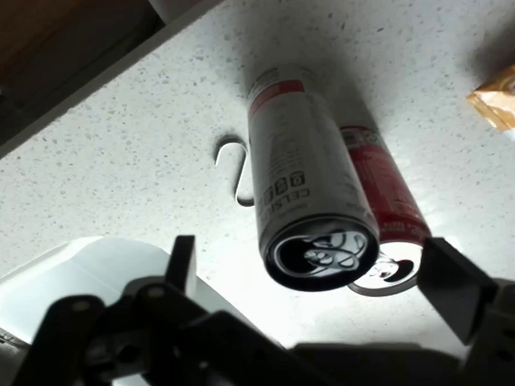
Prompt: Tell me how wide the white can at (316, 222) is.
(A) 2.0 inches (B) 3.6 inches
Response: (A)

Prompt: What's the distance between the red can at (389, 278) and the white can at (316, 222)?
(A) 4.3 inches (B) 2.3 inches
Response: (A)

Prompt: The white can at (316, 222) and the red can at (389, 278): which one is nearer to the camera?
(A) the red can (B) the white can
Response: (B)

